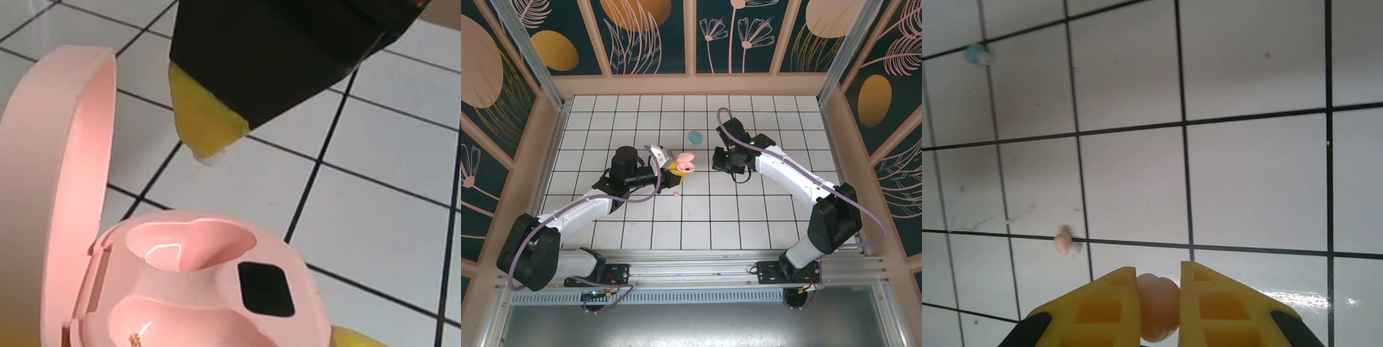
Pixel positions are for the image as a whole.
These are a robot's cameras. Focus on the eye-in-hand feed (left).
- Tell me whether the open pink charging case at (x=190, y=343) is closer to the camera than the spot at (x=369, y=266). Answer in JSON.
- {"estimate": true}
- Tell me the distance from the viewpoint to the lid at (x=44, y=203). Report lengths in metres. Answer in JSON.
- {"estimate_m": 0.063}
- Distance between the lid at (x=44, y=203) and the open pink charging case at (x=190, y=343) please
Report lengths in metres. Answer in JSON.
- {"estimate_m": 0.032}
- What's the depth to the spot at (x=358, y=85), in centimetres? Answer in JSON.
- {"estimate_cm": 51.0}
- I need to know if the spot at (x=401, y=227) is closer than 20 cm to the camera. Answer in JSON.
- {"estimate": false}
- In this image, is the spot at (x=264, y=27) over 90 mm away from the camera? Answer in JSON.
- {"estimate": true}
